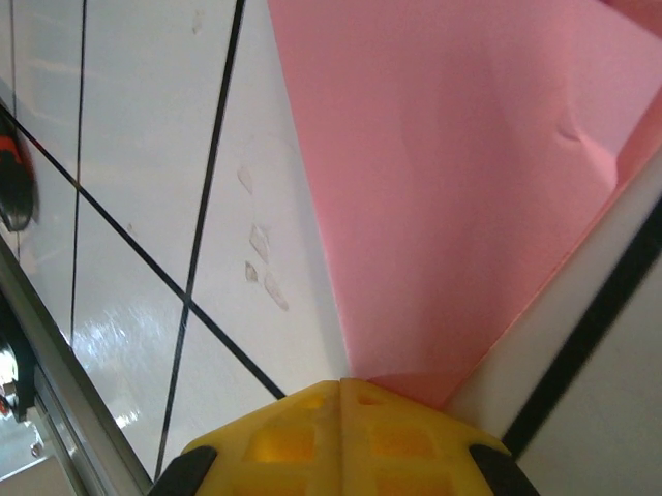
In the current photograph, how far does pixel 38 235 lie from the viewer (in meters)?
0.24

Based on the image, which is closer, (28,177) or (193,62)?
(193,62)

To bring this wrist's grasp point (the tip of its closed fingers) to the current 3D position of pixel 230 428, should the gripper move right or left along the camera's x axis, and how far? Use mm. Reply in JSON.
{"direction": "left", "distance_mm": 19}

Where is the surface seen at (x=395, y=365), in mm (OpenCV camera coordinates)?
(13, 23, 84)

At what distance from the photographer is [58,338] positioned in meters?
0.27

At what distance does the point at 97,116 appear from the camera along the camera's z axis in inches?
6.51

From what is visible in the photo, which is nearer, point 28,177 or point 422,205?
point 422,205

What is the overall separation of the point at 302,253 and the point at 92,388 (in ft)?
0.72

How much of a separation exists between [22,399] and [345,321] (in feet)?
1.09

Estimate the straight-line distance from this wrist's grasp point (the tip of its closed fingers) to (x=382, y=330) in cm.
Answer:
2.2

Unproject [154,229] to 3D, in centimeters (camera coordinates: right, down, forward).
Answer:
(-6.3, -0.8, 14.6)

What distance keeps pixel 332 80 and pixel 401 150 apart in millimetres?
23

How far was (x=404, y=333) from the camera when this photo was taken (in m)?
0.08

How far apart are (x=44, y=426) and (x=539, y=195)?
13.91 inches

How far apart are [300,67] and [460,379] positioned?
73mm

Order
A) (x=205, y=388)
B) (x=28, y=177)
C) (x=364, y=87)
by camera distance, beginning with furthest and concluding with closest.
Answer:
(x=28, y=177) > (x=205, y=388) > (x=364, y=87)

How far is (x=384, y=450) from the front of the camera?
0.234ft

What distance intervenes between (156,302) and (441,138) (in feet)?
0.41

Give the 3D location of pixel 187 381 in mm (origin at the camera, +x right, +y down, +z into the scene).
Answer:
(-51, 46, 146)

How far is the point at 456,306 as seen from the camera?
0.240ft

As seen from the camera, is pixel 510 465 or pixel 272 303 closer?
pixel 510 465

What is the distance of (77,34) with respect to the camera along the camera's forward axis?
0.17m

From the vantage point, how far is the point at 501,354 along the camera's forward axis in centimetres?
7.0

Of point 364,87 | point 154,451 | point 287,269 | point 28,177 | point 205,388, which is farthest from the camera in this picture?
point 28,177

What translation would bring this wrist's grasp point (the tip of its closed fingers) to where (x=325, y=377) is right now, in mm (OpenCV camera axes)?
(-3, -4, 7)

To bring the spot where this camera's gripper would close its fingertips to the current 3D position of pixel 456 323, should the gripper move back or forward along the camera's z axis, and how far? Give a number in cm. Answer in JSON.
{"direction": "back", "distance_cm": 1.9}

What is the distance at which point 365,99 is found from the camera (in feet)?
0.26
